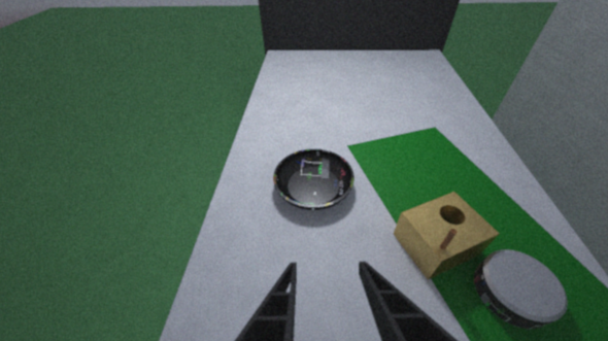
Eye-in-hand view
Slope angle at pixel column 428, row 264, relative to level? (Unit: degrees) 90 deg
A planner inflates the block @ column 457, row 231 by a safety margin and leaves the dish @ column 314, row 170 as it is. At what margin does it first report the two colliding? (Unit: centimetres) 8.5 centimetres
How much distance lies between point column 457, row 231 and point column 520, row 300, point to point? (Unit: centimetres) 9.3 centimetres
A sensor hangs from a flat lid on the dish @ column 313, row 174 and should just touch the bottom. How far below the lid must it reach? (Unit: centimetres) 2.5 centimetres
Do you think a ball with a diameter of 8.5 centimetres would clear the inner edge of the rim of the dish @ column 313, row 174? Yep
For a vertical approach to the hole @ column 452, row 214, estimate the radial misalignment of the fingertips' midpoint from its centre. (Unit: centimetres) 23.6 centimetres
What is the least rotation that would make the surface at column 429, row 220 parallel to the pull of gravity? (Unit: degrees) 90 deg
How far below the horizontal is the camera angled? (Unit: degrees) 45 deg
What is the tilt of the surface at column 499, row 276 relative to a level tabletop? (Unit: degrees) 0 deg
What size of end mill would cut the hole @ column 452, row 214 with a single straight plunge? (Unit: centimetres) 3.2 centimetres
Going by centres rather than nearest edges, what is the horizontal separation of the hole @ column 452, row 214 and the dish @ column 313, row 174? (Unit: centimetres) 21.0 centimetres
